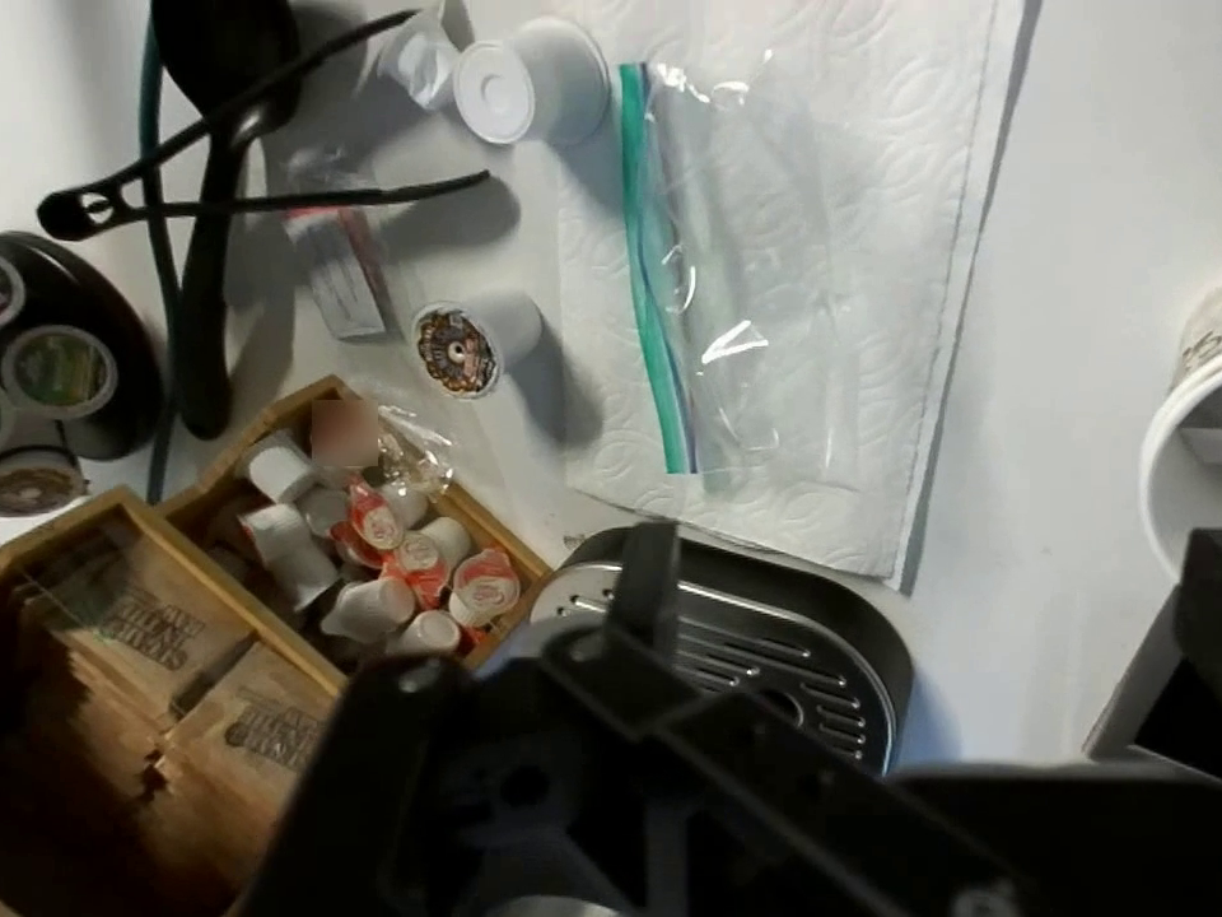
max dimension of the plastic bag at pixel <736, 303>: 6.6 inches.
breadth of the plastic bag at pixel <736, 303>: 3.4 inches.
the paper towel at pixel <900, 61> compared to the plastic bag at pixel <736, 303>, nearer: The paper towel.
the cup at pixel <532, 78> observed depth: 13.8 inches.
